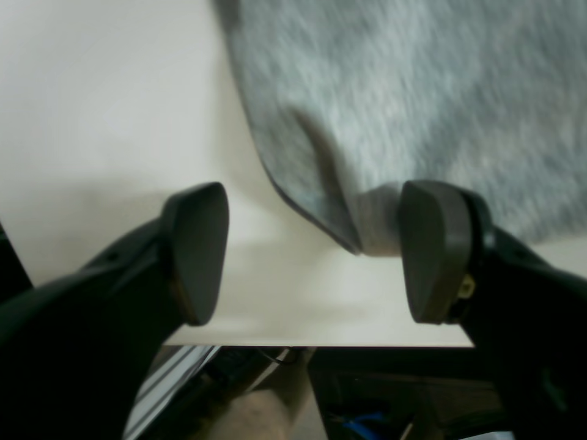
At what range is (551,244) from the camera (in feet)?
0.399

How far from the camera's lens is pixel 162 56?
0.595 feet

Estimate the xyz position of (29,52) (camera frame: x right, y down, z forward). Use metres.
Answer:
(-0.172, -0.109, 0.231)

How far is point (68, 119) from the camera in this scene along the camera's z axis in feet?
0.758

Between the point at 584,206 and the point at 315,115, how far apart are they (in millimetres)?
111

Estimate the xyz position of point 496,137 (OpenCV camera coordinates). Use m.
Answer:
(0.077, -0.031, 0.119)

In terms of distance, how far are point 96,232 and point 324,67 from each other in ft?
0.675

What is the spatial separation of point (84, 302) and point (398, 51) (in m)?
0.130

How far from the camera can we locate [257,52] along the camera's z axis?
155 mm

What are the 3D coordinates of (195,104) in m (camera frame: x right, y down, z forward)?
(-0.051, -0.060, 0.180)

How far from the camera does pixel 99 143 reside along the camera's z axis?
223 millimetres

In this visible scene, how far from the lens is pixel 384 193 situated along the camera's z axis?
0.142 meters

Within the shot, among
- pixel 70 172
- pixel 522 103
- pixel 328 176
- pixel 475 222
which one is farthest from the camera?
pixel 70 172

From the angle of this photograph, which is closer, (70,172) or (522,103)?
(522,103)

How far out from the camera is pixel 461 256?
71 mm

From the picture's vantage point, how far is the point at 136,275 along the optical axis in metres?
0.076

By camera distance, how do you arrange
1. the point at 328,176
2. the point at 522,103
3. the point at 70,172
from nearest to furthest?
the point at 522,103 < the point at 328,176 < the point at 70,172

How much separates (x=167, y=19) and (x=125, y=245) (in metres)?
0.142

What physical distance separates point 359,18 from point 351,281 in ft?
0.387

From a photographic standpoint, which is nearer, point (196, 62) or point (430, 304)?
point (430, 304)

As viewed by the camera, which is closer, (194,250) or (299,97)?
(194,250)

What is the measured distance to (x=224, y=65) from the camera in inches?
6.51

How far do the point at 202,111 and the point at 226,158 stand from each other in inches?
1.07
